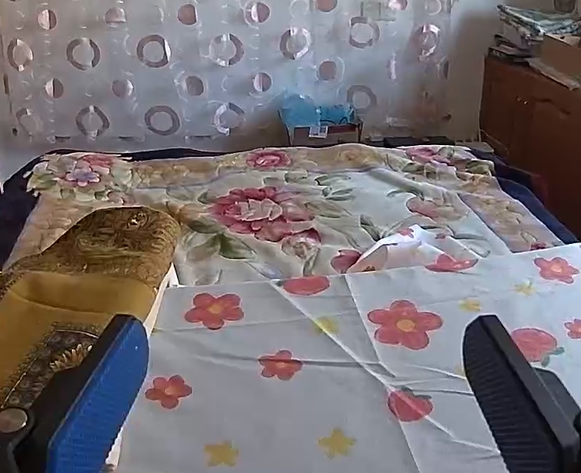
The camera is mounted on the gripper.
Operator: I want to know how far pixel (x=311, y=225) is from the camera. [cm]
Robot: Approx. 111.2 centimetres
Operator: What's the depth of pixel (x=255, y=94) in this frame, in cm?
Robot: Approx. 204.1 centimetres
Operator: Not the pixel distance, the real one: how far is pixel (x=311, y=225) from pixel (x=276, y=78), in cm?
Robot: Approx. 112.5 centimetres
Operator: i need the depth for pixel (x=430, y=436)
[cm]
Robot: Approx. 30.9 centimetres
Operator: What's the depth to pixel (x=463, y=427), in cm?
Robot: Approx. 31.3 centimetres
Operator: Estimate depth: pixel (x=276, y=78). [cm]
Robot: Approx. 201.8 centimetres
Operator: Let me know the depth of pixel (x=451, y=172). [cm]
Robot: Approx. 137.6 centimetres
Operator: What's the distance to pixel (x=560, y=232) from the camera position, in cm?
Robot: Approx. 108.7 centimetres
